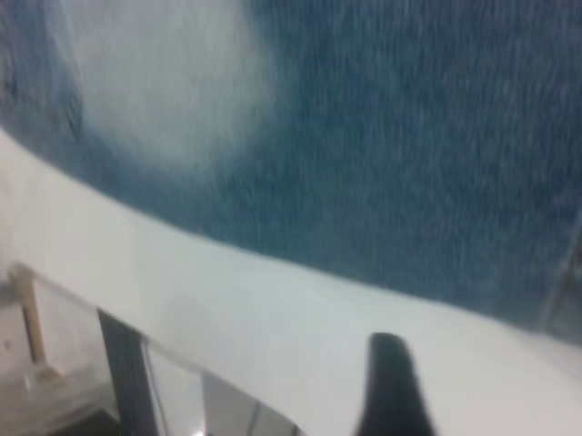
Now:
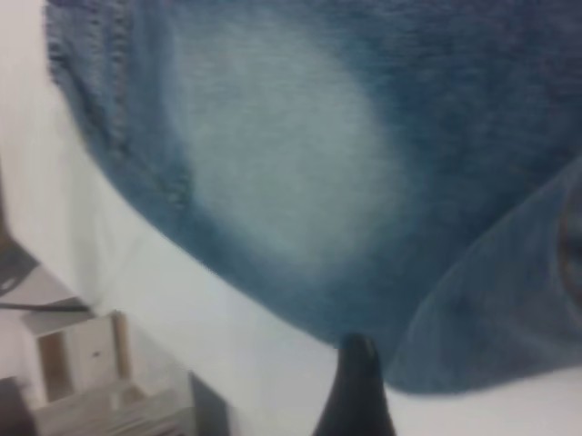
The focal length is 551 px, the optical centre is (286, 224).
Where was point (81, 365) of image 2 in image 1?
out of view
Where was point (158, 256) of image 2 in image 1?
[55, 196]
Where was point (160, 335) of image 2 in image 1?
[63, 278]
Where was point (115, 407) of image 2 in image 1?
[29, 389]
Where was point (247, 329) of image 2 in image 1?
[147, 252]
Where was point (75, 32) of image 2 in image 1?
out of view
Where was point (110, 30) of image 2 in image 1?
out of view
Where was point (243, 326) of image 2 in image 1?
[143, 250]
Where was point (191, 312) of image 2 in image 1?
[92, 248]
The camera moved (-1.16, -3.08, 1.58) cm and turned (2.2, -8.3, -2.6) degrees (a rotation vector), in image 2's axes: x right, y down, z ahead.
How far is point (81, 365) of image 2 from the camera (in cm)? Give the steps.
In image 1: out of view, so can't triangulate
Estimated depth ≈ 314.4 cm
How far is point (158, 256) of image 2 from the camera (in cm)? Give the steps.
In image 1: (55, 196)
Lens distortion: small
Corrected for the turn = (55, 196) rotated by (-2.2, 8.3, 2.6) degrees = (145, 210)
Parallax in y = 210 - 256 = -46 px
Pixels from centre = 210 - 224 = -14 px
Depth = (focal length · move down - pixels from centre · move ahead) / parallax = (551 · (-3.08) - (-14) · 1.58) / (-46) = (-1697.08 - (-22.12)) / (-46) = -1674.96 / (-46) = 36.4 cm
